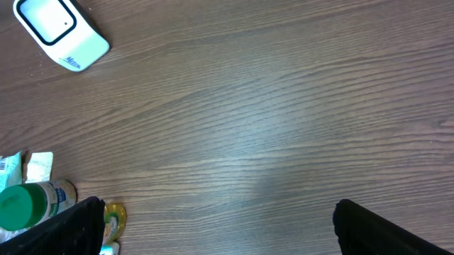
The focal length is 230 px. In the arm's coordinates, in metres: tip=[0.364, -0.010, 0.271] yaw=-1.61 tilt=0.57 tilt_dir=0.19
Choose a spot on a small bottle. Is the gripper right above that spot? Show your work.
Small bottle: at (32, 201)
Spot straight below the gripper: (251, 169)
Offset right in the picture ≈ -0.317 m
Offset up in the picture ≈ -0.048 m
Picture right, in the arm's axes = (cos(yaw), sin(yaw)) = (cos(-1.61), sin(-1.61)) = (-0.039, -0.999)
Picture up, in the arm's axes = (-sin(yaw), cos(yaw)) = (0.999, -0.039)
Move = offset right × picture right + offset up × picture up = -0.317 × (-0.039, -0.999) + (-0.048) × (0.999, -0.039) = (-0.036, 0.319) m
Target = tip + move = (0.364, -0.010) + (-0.036, 0.319) = (0.328, 0.309) m
Distance to move = √((-0.036)² + 0.319²) = 0.321 m
Lined up (within 0.02 m)? 0.321 ≥ 0.02, so no
